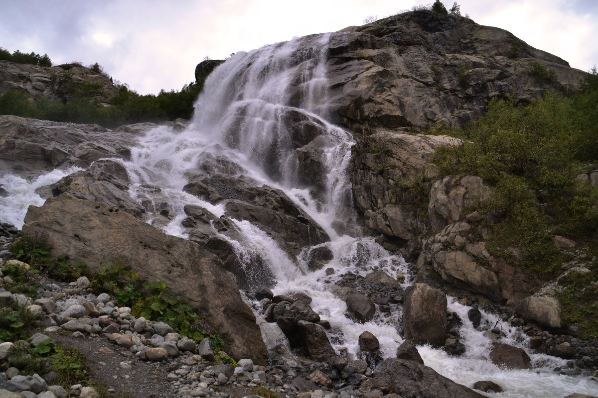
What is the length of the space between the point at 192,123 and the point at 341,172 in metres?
21.6

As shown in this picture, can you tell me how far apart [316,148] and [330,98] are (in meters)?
7.96

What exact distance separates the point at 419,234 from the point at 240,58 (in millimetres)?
31031

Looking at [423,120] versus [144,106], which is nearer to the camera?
[423,120]

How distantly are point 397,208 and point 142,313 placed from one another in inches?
567

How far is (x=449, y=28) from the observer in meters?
38.3

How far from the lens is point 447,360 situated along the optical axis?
32.0 ft

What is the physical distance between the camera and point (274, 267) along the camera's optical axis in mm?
16094

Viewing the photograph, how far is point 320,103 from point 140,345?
27.5m

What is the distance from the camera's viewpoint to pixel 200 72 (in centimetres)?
4544

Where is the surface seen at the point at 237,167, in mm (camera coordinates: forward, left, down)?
(26500, 4589, -2322)

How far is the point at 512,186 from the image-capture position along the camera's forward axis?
12.6 metres

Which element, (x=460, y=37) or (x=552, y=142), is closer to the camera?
(x=552, y=142)

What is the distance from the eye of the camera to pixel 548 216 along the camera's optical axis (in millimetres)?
12609

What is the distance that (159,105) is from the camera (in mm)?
42406

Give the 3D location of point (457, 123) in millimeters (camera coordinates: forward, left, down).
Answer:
(29516, -13181, -6270)

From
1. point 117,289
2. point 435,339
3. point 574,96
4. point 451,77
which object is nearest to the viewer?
point 117,289

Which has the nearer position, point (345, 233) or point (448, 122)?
point (345, 233)

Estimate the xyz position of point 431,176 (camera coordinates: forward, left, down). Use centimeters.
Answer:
(1748, -653, -112)

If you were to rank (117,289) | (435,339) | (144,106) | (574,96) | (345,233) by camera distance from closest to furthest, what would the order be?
(117,289)
(435,339)
(345,233)
(574,96)
(144,106)

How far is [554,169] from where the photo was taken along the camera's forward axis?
13266 millimetres

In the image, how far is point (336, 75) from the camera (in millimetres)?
32562

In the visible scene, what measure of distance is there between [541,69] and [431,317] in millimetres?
30933
